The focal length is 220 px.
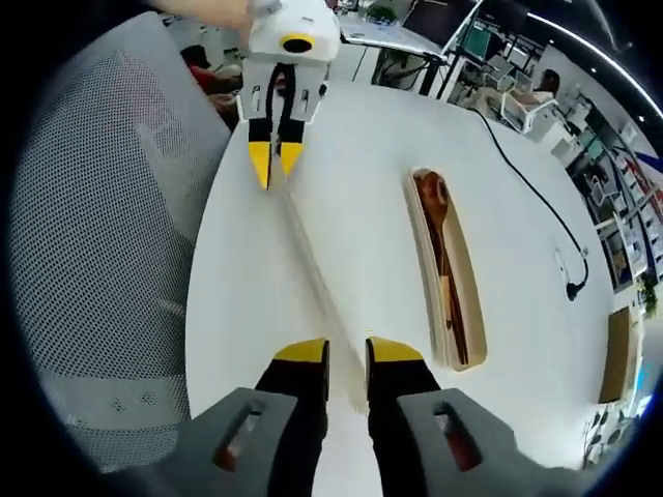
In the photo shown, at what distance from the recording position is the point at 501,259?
250 millimetres

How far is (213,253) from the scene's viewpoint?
0.653ft

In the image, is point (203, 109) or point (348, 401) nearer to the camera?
point (348, 401)

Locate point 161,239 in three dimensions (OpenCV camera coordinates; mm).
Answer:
(-192, -3, 173)

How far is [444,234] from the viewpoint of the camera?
241 millimetres

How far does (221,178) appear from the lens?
244 millimetres

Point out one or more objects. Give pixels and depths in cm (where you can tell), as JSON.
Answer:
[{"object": "wooden spoon", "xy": [440, 233], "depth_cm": 22.8}, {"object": "black cable", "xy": [525, 180]}]

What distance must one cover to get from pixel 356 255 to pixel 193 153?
246 millimetres

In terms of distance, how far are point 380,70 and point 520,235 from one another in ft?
7.905

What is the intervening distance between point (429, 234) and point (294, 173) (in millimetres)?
175

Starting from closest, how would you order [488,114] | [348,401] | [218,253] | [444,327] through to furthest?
[348,401] → [444,327] → [218,253] → [488,114]

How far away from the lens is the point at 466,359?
175 mm

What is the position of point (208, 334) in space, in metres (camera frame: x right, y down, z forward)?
(-0.124, 0.086, 0.162)

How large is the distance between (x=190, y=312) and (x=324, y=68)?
0.883 feet

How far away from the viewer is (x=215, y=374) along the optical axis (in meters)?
0.146

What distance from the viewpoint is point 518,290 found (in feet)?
0.757

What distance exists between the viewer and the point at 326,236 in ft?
0.743

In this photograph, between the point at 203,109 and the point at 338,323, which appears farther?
the point at 203,109
